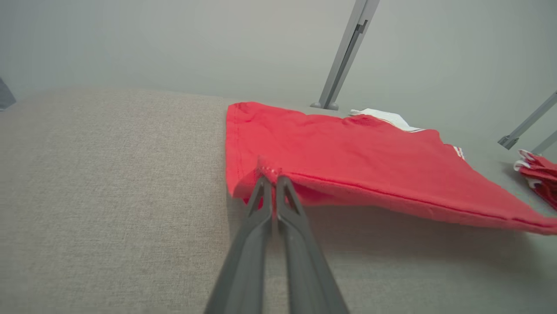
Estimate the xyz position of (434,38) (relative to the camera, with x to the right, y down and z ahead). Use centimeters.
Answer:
(48.3, -40.2, 64.4)

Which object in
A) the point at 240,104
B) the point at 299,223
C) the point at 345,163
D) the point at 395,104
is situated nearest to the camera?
the point at 299,223

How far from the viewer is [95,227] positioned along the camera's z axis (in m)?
0.18

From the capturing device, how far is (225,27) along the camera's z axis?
553 millimetres

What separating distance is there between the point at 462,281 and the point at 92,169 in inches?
16.18

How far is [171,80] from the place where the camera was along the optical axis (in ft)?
2.06

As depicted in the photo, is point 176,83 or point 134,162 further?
point 176,83

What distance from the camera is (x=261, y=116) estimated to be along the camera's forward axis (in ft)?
1.14

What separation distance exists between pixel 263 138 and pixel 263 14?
428 mm

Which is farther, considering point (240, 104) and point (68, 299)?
point (240, 104)

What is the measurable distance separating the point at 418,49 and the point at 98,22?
0.91m

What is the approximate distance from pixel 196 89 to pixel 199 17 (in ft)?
0.65

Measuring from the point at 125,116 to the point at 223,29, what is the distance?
0.40m

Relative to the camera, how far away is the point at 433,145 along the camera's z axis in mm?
396

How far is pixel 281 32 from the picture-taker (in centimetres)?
58.2

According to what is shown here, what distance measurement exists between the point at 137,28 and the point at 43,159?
47.0cm

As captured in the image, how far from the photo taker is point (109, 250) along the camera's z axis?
170mm

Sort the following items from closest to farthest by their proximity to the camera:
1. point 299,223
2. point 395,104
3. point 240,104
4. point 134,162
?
point 299,223 < point 134,162 < point 240,104 < point 395,104

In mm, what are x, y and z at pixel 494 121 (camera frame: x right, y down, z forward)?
(974, -207, 923)

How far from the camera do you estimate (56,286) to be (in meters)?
0.15

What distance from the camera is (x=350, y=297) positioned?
0.18 meters

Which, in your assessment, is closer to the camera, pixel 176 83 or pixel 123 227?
pixel 123 227

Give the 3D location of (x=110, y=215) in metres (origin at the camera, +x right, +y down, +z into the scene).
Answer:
(-0.154, 0.044, 0.190)
